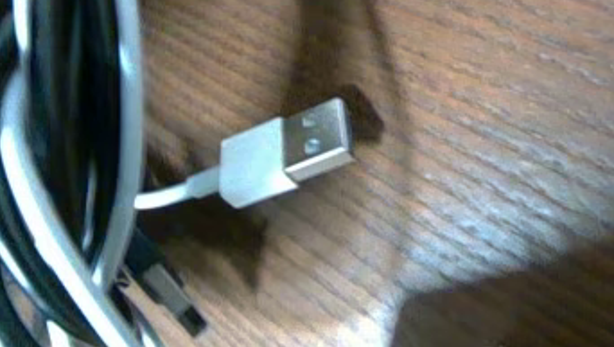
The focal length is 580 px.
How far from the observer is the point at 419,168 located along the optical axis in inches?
3.92

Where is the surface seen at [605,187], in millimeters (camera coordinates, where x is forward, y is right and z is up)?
(80, 44, -2)

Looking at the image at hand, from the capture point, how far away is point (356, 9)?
10.7 cm

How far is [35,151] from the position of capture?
0.284 ft

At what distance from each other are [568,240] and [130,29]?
7.1cm

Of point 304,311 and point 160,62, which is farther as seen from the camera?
point 160,62

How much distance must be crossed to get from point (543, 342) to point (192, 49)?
0.314ft

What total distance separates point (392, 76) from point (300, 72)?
0.02m

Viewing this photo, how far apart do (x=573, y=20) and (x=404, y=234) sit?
0.04 meters

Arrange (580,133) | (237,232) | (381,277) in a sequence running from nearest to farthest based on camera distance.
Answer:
1. (580,133)
2. (381,277)
3. (237,232)

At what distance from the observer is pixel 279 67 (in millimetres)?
120

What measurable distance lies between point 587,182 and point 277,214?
0.204ft

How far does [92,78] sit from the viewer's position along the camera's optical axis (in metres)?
0.09

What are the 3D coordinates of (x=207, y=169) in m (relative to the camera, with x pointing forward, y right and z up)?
(0.127, -0.020, 0.001)

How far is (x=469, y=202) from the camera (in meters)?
0.09

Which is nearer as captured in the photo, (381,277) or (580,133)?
(580,133)

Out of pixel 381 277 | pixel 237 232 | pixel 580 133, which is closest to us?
pixel 580 133

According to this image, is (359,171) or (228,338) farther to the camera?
(228,338)

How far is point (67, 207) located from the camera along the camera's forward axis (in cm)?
8.8

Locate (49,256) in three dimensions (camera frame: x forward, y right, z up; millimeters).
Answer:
(84, -35, -11)

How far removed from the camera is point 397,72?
102 mm

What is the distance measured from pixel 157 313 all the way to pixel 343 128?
77 mm

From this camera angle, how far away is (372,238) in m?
0.11
